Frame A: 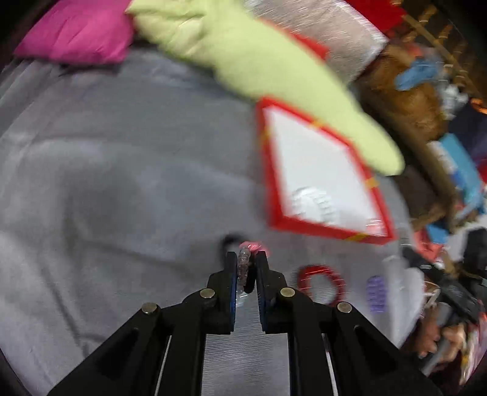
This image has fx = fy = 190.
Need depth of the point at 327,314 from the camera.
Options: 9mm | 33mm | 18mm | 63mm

63mm

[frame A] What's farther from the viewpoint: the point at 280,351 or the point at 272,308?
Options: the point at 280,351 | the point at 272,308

the point at 280,351

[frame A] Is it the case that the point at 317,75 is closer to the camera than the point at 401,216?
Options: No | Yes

Yes

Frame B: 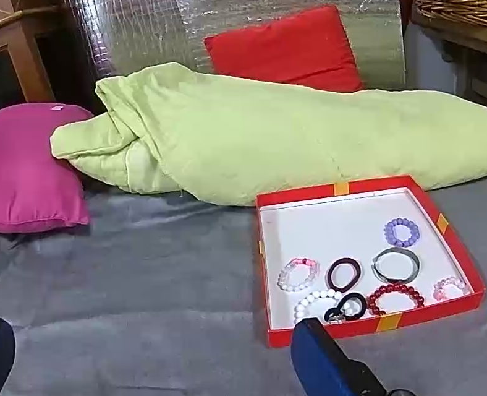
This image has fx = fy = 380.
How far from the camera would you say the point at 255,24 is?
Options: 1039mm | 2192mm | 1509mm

1039mm

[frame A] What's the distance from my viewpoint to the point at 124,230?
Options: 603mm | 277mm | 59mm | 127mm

127mm

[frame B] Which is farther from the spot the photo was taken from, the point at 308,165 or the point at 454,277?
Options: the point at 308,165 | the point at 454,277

the point at 308,165

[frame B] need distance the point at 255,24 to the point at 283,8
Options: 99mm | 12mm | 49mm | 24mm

99mm

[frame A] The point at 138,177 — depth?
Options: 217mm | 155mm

155mm

